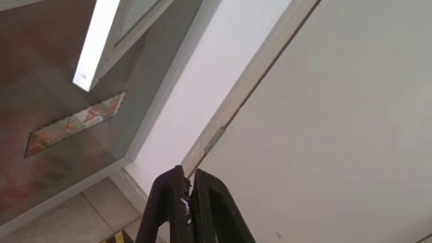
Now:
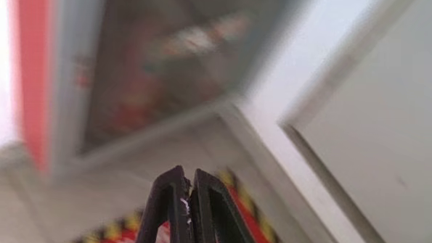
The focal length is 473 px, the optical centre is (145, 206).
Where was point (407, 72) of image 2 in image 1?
[272, 140]
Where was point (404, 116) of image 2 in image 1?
[273, 179]
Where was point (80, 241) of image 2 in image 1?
out of view
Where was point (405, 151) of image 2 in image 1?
[279, 209]
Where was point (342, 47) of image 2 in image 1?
[213, 118]
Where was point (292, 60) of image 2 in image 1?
[170, 128]
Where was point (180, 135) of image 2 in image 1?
[69, 202]
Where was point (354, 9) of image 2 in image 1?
[219, 85]
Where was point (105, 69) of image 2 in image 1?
out of view
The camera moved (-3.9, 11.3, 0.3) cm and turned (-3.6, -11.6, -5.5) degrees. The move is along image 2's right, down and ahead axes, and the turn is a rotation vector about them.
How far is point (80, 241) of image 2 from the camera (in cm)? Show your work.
Match in image 1: out of view, so can't triangulate
Estimated depth ≈ 131.1 cm
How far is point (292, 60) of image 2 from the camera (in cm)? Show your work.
Match in image 1: (170, 128)
Lens distortion: small
With the camera's turn undone = (170, 128) rotated by (3.6, 11.6, 5.5) degrees = (279, 102)
Disparity in y = 102 - 60 = 42 px
Pixels from centre = 102 - 206 = -104 px
Depth = (focal length · move down - pixels from centre · move ahead) / disparity = (473 · 11.3 - (-104) · 0.3) / 42 = (5344.9 - (-31.2)) / 42 = 5376.1 / 42 = 128.0 cm
